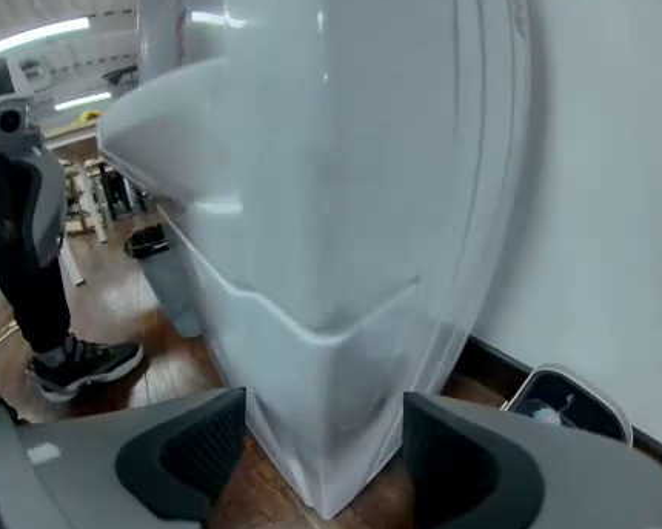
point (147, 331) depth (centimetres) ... 57.0
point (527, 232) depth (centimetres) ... 27.8
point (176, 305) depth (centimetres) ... 49.4
